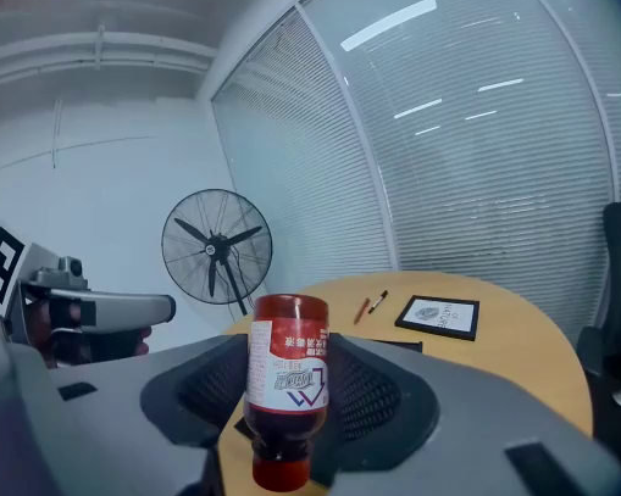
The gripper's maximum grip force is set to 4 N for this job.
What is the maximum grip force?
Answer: The maximum grip force is 4 N.
Please report the distance between the lens and point (443, 249). No need to be exact.
Answer: ~0.73 meters
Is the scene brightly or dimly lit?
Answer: The scene is brightly lit.
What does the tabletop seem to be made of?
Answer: It seems to be made of wood or a wood-look laminate.
Does the camera see the small bottle at pixel (288, 390) at a greater distance than point (361, 308)? (Y/N)
Answer: N
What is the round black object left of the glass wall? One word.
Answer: Fan
